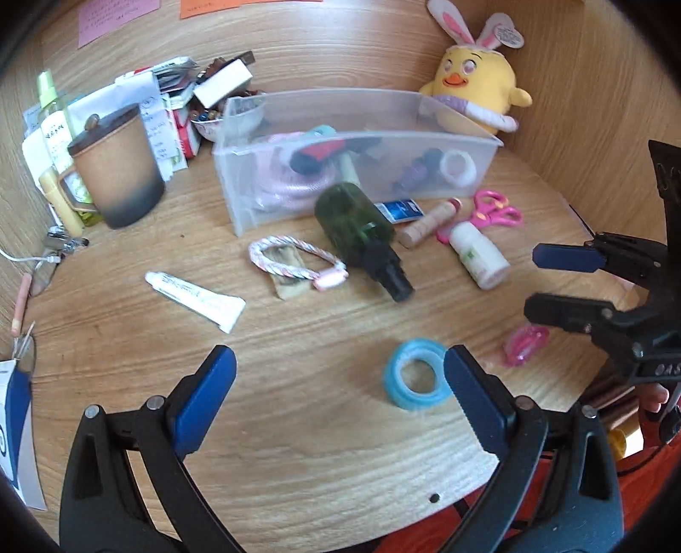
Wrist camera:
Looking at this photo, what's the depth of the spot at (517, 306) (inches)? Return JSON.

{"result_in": 6.8}

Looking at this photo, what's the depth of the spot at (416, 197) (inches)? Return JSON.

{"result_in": 9.4}

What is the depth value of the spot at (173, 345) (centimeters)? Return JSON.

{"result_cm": 14.3}

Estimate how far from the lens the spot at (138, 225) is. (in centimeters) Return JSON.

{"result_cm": 21.2}

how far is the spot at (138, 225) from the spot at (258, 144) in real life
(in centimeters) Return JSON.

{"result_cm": 17.3}

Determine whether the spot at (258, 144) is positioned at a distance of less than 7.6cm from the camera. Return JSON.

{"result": false}

